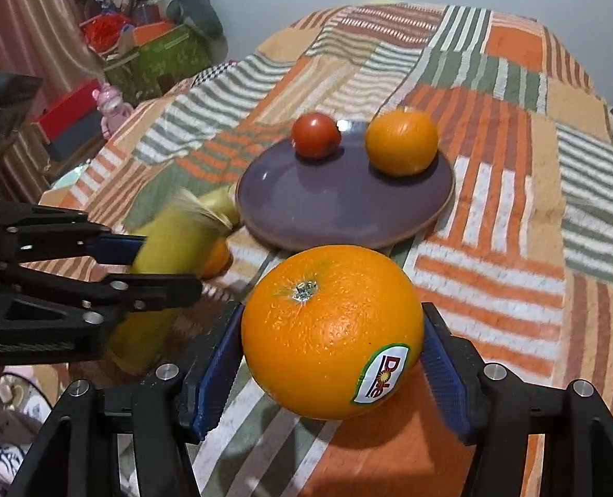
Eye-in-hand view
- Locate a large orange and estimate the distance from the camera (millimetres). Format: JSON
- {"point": [332, 338], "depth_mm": 87}
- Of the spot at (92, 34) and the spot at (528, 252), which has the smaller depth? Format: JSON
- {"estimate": "spot at (528, 252)"}
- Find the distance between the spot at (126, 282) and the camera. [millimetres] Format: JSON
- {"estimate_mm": 132}
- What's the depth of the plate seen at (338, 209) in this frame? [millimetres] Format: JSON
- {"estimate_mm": 265}
